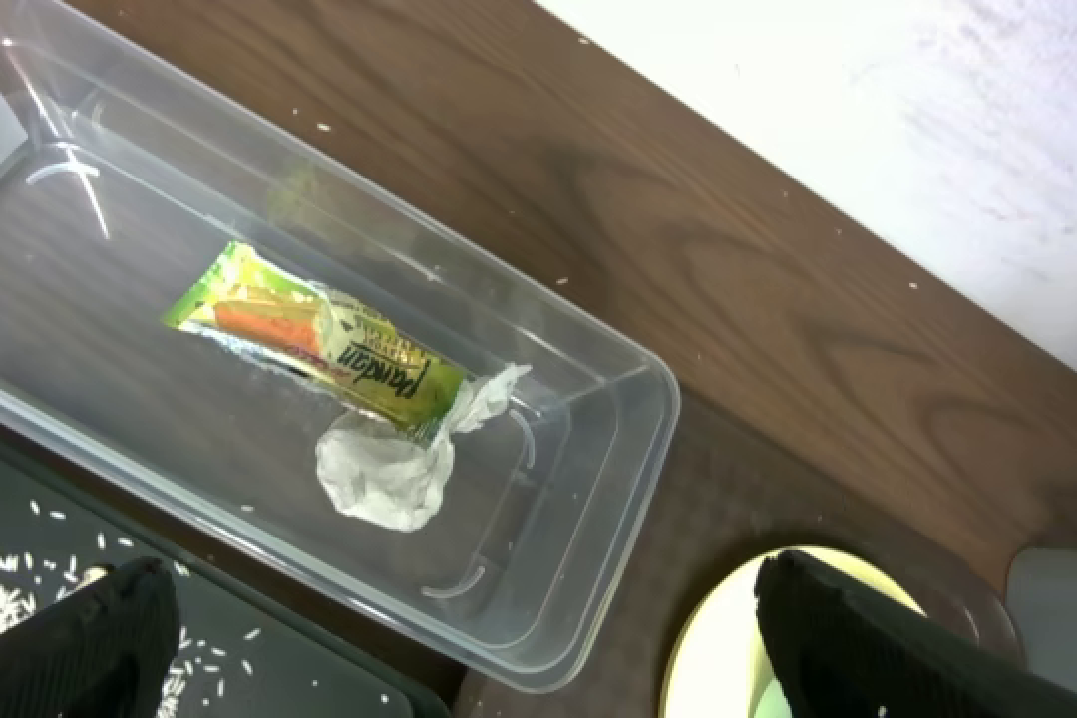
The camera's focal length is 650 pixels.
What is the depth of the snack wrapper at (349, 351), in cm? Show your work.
Physical span ≈ 13.4 cm
Edge pixels: (200, 281), (453, 401)
Span in pixels = sqrt((453 - 200)^2 + (401 - 281)^2) = 280 px
Depth = focal length * physical span / span in pixels = 650 * 13.4 / 280 = 31.1 cm
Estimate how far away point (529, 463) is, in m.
0.335
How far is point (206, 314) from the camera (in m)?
0.305
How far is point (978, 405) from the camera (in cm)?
43.6
